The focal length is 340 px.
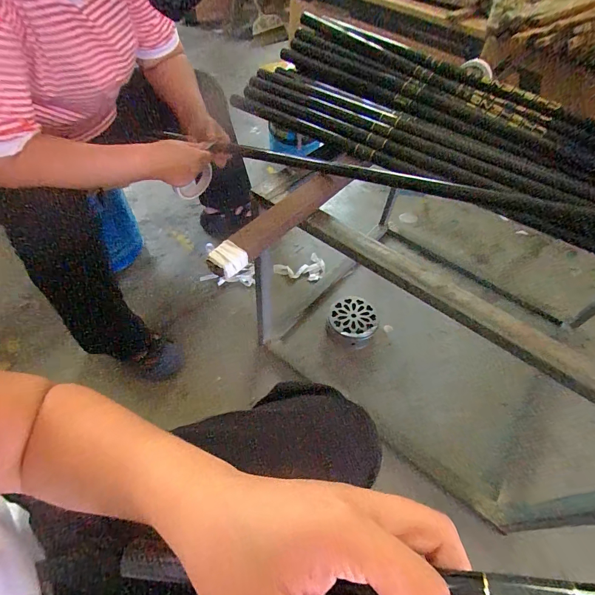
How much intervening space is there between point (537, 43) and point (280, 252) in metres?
1.094

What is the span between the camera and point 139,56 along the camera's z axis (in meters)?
0.715

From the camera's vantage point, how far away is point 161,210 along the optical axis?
48.33 inches

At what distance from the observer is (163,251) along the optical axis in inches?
44.29

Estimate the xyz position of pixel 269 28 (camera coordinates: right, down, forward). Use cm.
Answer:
(-16.6, -161.8, 205.2)

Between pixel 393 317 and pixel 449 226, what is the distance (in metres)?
0.477

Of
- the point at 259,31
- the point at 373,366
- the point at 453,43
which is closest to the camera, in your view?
the point at 373,366

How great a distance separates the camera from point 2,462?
243 millimetres

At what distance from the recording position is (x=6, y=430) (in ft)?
0.810

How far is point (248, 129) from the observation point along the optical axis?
158.2cm

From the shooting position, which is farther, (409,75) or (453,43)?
(453,43)

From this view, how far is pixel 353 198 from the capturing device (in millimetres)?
1297

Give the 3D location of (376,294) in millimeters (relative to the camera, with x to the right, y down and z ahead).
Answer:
(226, -10, 978)

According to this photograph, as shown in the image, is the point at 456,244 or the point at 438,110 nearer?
the point at 438,110

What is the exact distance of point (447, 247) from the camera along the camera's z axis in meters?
1.189

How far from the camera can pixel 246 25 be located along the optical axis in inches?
83.34

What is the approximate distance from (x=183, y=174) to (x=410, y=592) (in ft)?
2.082

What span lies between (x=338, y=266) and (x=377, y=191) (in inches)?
17.07

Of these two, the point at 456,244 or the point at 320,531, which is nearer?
the point at 320,531

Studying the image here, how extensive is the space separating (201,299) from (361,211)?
0.717 meters

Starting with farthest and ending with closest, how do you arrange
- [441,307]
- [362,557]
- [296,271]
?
[296,271], [441,307], [362,557]

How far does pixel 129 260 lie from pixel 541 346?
1.058 m

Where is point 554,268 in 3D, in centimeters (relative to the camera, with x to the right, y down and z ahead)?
(84.2, -9.4, 111.6)
